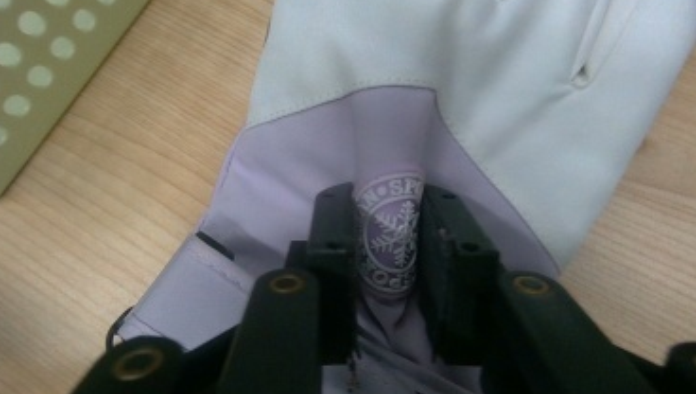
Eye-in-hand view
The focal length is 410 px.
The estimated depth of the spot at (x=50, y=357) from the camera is 0.160 metres.
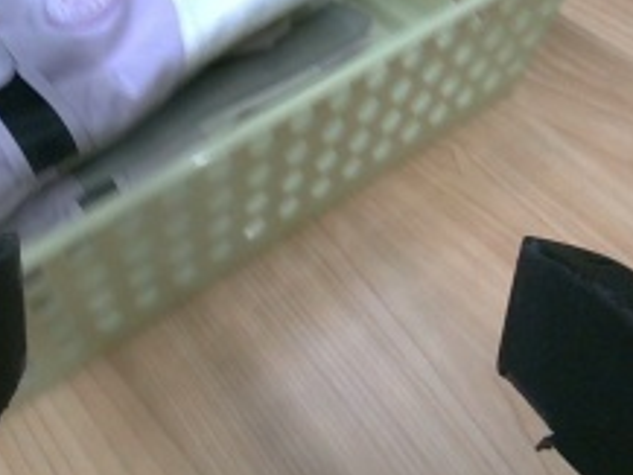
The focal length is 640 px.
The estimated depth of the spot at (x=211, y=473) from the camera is 0.197 metres.
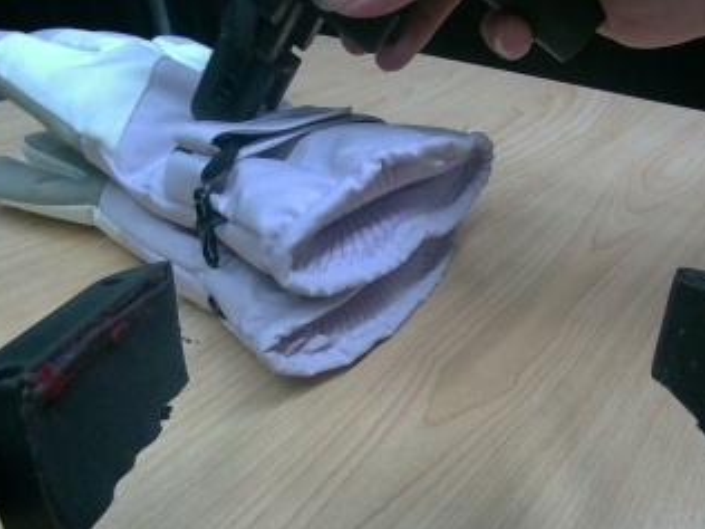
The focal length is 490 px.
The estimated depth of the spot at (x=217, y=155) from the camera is 0.170 metres.
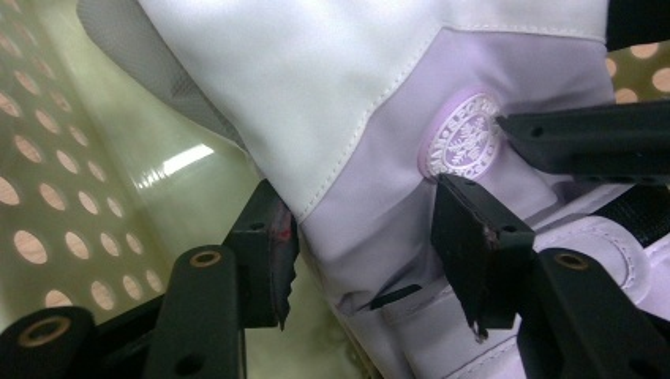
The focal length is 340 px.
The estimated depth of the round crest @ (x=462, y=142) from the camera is 0.089 metres.
